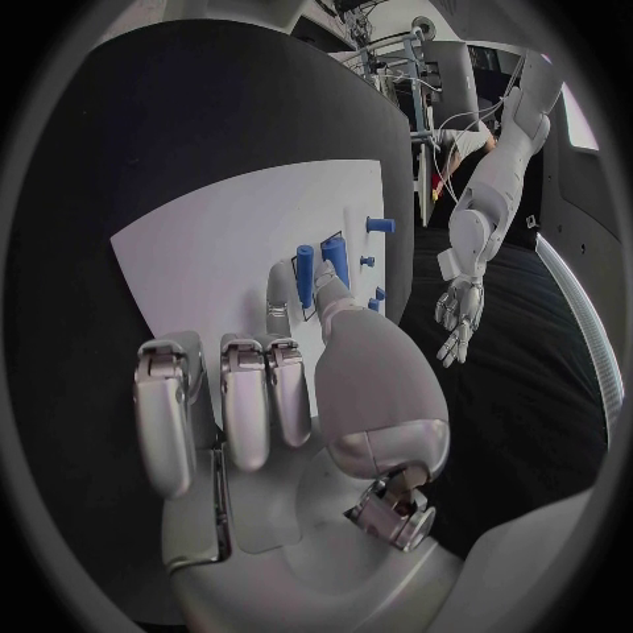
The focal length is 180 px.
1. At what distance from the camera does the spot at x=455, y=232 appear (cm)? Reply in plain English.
Somewhere near 26.0 centimetres.
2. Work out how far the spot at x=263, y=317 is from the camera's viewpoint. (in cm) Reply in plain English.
15.1 centimetres from the camera.
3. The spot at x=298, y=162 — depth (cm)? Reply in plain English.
The depth is 15.0 centimetres.
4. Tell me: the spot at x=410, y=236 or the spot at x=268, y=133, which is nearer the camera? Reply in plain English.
Looks like the spot at x=268, y=133.
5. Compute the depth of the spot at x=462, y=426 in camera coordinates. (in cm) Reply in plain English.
Close to 57.8 centimetres.
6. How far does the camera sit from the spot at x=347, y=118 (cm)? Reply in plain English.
Its depth is about 19.2 centimetres.
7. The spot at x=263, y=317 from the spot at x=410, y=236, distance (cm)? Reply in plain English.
65.5 centimetres
